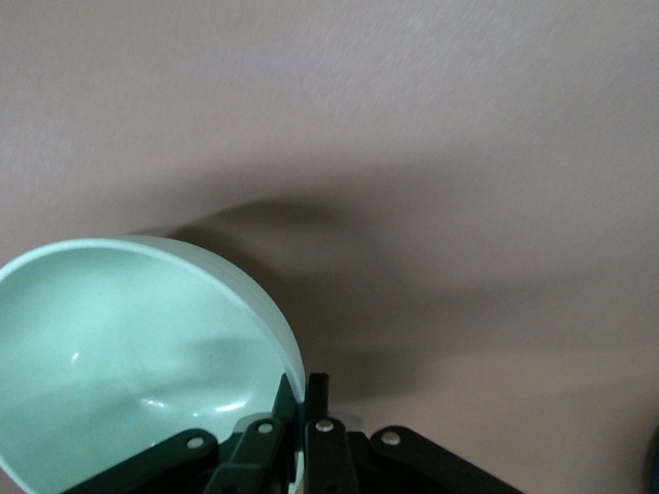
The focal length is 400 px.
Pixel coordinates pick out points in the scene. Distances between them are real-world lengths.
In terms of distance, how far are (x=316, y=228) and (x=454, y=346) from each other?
86 mm

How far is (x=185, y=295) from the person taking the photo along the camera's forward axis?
0.174 m

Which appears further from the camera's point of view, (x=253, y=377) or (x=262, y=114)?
(x=253, y=377)

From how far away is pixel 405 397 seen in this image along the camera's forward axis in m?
0.198

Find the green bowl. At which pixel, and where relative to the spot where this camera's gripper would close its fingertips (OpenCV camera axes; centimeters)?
(125, 355), offset (-8.3, -1.1, 1.5)

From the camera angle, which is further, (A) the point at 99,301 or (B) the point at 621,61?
(A) the point at 99,301

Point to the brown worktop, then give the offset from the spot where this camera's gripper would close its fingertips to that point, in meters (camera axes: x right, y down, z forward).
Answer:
(463, 154), offset (0.064, -0.098, -0.003)

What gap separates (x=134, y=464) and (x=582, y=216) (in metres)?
0.182

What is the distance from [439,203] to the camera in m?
0.167

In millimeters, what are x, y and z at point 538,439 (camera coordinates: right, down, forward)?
(105, 98, 202)

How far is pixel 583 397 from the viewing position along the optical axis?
0.193 meters

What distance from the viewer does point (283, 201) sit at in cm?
17.0

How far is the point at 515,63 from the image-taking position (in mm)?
150

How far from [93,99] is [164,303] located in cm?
8.9

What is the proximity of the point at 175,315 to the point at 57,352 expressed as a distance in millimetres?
48

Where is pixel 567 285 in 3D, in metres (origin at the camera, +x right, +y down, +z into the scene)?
(0.105, 0.016, 0.176)

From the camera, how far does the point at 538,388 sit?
0.193 meters

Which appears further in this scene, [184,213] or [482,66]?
[184,213]

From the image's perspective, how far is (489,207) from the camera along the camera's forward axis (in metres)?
0.167
